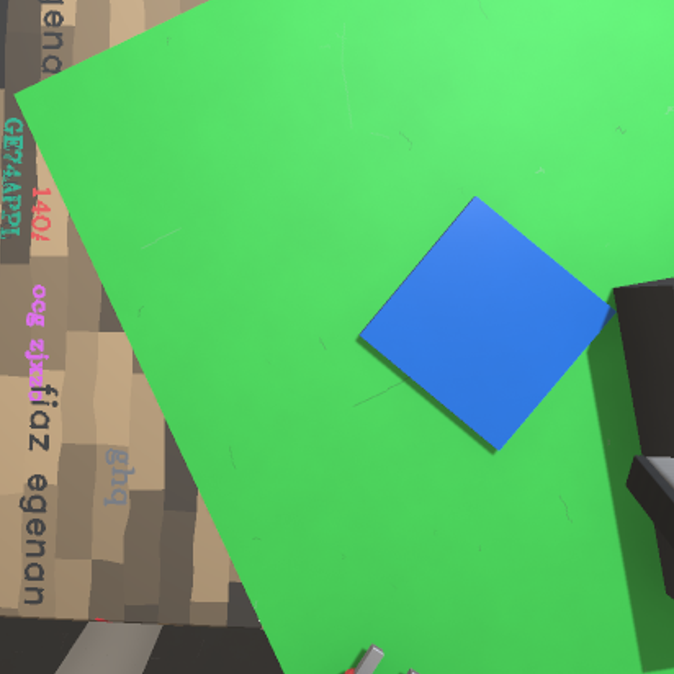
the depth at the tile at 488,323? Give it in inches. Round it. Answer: 12 in.
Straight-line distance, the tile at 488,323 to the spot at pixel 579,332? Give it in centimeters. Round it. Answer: 4 cm.
